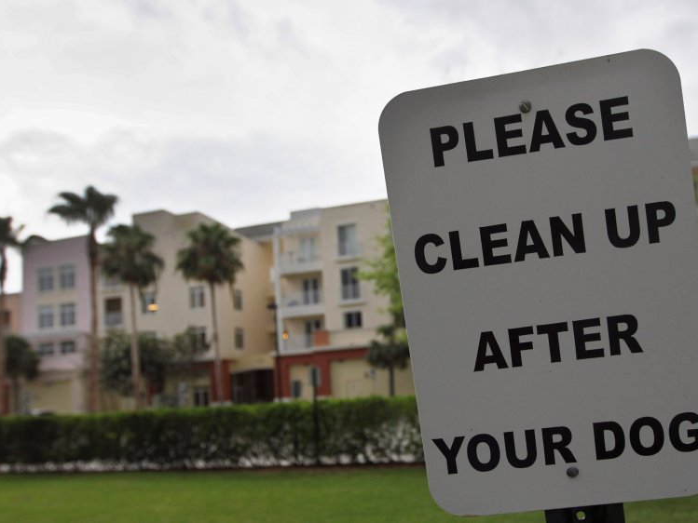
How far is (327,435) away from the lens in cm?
2058

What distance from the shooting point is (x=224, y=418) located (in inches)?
884

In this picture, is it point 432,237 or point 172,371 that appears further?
point 172,371

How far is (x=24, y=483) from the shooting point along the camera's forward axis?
2150 cm

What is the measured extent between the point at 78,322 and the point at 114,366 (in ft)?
24.5

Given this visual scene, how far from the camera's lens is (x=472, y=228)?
4.22ft

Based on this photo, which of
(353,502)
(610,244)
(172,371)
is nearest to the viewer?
(610,244)

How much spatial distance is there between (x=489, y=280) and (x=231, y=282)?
4017 cm

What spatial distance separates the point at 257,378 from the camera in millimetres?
49277

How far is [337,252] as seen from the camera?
43701 millimetres

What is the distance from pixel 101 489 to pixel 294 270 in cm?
2871

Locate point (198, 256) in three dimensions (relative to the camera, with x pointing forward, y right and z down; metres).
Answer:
(39.91, -8.34, -0.29)

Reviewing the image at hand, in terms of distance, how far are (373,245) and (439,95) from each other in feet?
132

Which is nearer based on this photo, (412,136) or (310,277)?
(412,136)

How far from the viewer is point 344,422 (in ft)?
67.0

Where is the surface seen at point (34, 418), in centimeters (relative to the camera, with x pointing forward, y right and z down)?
(2610, -1132, 566)

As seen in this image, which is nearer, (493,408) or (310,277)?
(493,408)

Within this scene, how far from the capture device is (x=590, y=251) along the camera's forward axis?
1244 mm

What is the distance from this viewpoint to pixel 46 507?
50.2 feet

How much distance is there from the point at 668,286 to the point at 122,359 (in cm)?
4606

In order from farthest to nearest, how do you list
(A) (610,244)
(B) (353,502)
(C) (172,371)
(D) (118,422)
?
(C) (172,371), (D) (118,422), (B) (353,502), (A) (610,244)

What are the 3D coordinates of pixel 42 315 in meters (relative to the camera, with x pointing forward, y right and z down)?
(51.46, -21.73, 3.81)

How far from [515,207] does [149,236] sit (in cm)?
3883
